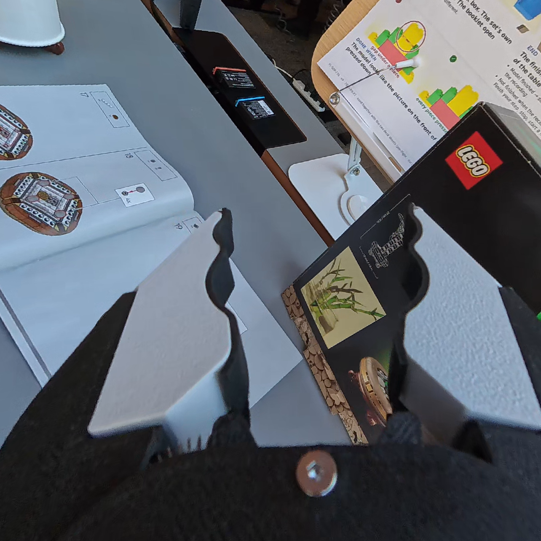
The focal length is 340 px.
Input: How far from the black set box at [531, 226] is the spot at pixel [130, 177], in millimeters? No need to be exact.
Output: About 342 mm.
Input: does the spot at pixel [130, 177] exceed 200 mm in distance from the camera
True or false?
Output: True.
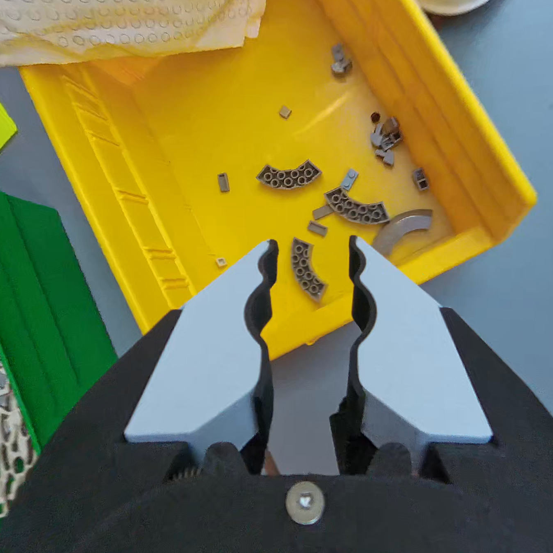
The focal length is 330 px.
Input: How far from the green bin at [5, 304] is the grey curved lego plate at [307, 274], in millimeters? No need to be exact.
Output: About 228 mm.
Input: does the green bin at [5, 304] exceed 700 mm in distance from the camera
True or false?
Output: False.
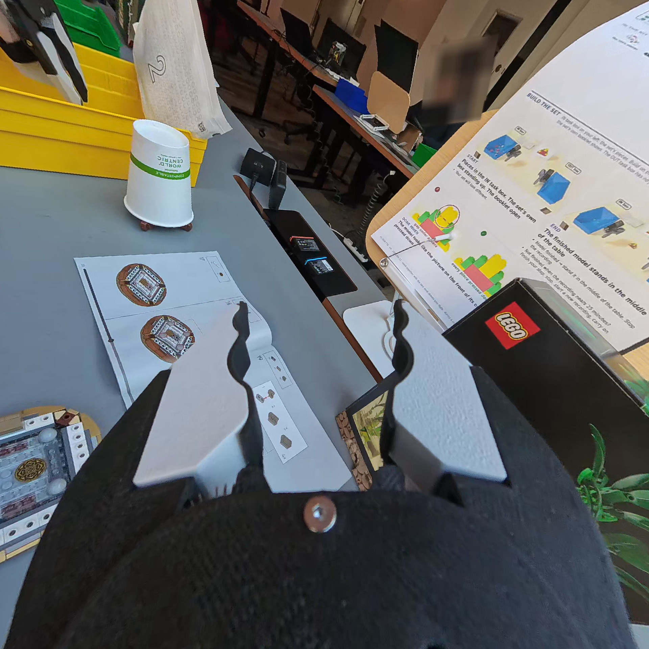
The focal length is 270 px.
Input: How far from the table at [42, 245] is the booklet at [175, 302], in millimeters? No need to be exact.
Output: About 157 mm.
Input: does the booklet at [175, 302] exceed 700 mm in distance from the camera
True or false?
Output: False.
